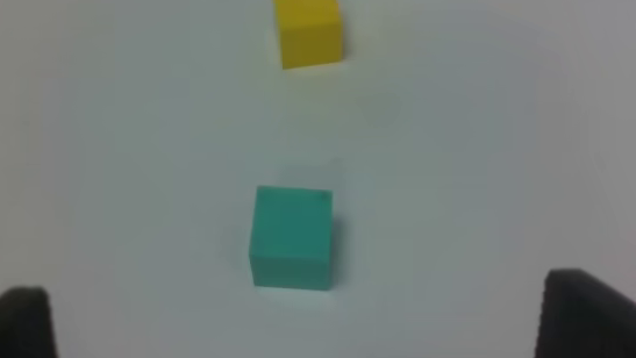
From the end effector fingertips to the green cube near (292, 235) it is 238 millimeters.
